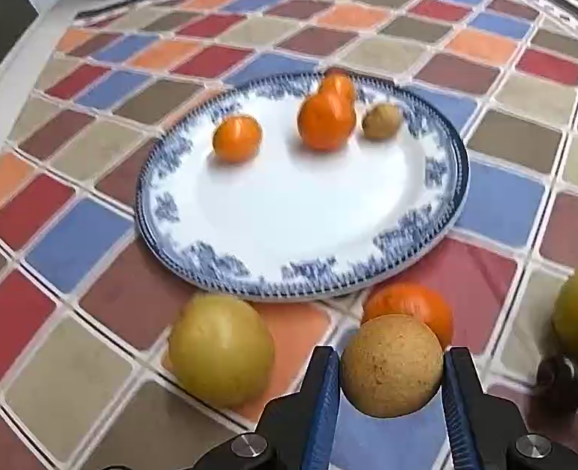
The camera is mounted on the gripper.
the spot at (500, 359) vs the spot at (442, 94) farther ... The spot at (442, 94).
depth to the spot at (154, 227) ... 27 centimetres.
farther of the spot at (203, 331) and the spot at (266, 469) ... The spot at (203, 331).
